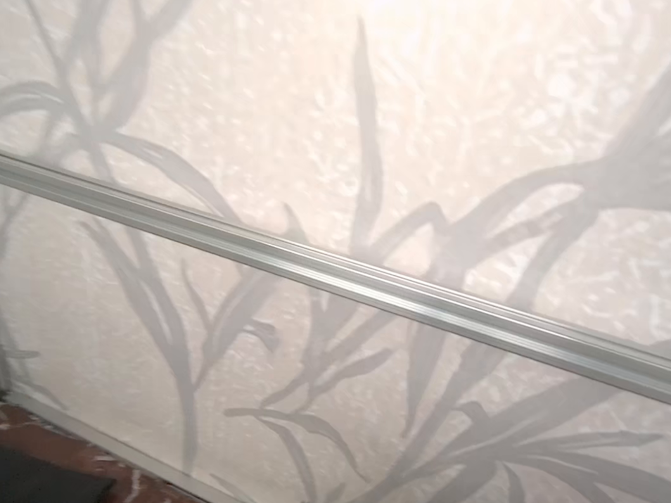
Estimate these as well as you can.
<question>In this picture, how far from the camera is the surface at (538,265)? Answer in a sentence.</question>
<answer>The camera sees the surface at (538,265) at a depth of 15.5 inches.</answer>
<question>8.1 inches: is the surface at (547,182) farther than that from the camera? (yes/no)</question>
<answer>Yes</answer>
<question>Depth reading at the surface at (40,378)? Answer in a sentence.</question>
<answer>The camera sees the surface at (40,378) at a depth of 27.4 inches.</answer>
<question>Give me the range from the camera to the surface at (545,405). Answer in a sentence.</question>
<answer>The surface at (545,405) appears at a camera distance of 16.8 inches.</answer>
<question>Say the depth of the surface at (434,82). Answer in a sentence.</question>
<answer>The surface at (434,82) appears at a camera distance of 15.0 inches.</answer>
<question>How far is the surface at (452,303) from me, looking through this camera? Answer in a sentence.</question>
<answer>Seen from the camera, the surface at (452,303) lies at a depth of 16.3 inches.</answer>
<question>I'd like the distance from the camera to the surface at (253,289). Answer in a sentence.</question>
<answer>The camera is separated from the surface at (253,289) by 19.8 inches.</answer>
